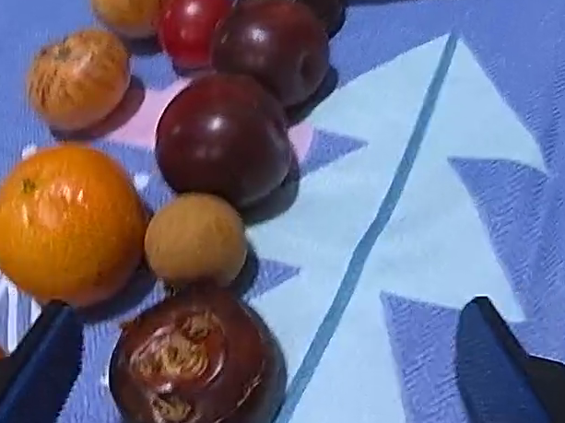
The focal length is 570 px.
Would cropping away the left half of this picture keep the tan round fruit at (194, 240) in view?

no

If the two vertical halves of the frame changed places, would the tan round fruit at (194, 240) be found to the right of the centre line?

yes

